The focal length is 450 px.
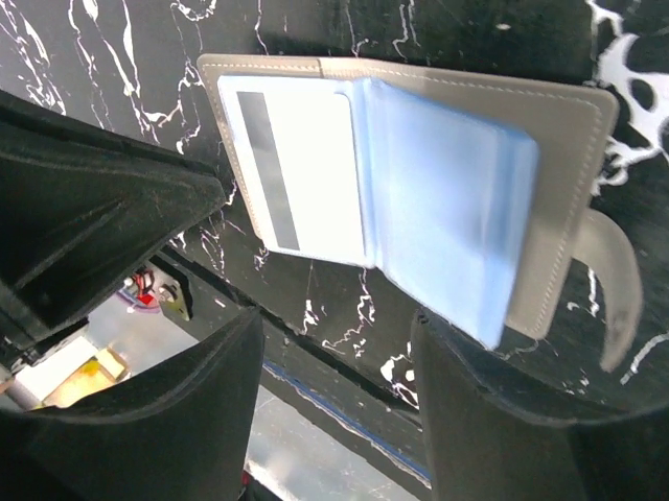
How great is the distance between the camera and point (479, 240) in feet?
0.564

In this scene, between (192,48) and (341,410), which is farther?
(341,410)

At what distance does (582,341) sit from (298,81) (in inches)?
6.24

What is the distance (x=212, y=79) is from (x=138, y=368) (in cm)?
72.4

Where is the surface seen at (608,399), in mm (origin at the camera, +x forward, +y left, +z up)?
(199, -123, -67)

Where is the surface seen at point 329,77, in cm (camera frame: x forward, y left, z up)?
(17.4, 0.2, 6.6)

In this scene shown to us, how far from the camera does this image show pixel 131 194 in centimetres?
15.7

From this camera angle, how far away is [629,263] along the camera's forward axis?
0.154 meters

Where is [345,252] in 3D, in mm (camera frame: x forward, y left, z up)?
(228, -6, -1)

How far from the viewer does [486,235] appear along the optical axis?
16.9cm

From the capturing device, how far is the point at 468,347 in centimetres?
10.4

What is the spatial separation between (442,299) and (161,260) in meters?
0.301

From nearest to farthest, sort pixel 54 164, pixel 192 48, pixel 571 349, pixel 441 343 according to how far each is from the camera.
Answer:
pixel 441 343 → pixel 54 164 → pixel 571 349 → pixel 192 48

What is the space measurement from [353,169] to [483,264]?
65 millimetres

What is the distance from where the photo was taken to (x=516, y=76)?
139 millimetres

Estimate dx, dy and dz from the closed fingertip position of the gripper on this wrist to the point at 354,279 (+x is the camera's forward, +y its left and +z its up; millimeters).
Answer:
(106, -11, 4)

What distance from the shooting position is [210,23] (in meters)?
0.199

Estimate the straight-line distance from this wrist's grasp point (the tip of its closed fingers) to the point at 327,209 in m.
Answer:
0.077

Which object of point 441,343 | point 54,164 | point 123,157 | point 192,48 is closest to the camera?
point 441,343

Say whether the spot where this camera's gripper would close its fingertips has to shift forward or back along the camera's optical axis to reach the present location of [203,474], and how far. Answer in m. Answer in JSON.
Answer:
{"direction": "back", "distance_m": 0.064}

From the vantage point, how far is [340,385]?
1.194 feet

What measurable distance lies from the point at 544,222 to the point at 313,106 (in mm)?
98

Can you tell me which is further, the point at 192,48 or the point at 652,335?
the point at 192,48

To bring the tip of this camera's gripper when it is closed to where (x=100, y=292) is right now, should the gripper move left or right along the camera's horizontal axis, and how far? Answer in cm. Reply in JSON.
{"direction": "left", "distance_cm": 8.2}

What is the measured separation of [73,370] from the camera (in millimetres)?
844

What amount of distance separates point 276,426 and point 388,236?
395 mm

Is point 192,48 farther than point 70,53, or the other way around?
point 70,53
